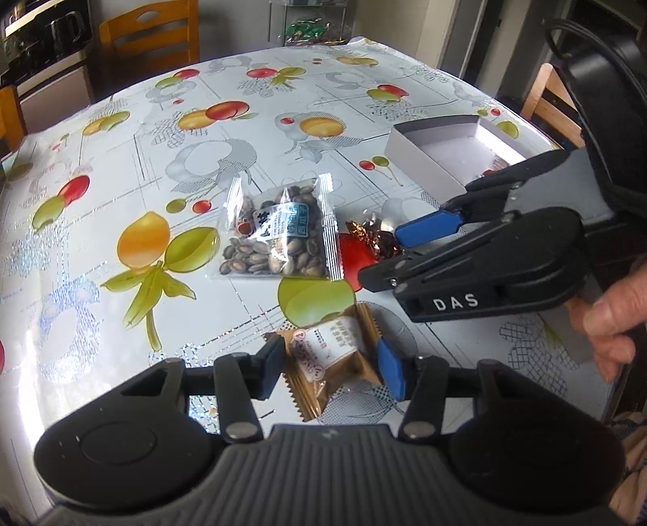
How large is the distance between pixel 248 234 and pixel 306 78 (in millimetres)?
374

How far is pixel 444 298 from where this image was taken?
118mm

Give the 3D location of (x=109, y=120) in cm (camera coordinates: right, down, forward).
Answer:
(-34.7, -23.6, 33.8)

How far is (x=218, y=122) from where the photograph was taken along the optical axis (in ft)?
1.09

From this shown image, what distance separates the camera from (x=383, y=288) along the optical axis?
7.42 inches

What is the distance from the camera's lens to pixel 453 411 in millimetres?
169

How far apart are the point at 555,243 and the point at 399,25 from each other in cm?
238.4

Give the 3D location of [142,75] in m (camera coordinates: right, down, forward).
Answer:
(-0.785, -0.820, 0.888)

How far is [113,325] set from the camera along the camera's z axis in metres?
0.18

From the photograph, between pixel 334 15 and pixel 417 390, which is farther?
pixel 334 15

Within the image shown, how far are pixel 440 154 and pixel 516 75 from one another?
3.59m

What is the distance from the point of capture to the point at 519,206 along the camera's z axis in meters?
0.12

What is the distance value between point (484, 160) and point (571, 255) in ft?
1.07

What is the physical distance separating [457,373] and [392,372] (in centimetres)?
2.7

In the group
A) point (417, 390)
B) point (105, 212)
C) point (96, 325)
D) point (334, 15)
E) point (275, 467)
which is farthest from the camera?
point (334, 15)

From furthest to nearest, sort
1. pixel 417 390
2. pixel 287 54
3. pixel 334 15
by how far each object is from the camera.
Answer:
pixel 334 15
pixel 287 54
pixel 417 390

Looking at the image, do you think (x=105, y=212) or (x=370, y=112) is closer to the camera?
(x=105, y=212)

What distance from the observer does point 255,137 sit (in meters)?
0.32

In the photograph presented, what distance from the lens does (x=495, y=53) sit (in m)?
2.21

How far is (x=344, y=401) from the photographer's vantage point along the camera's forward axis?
172 mm

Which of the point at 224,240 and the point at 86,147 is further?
the point at 86,147

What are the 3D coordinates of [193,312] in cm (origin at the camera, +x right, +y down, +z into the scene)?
(-9.5, 3.0, 19.4)

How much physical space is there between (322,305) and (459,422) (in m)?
0.12
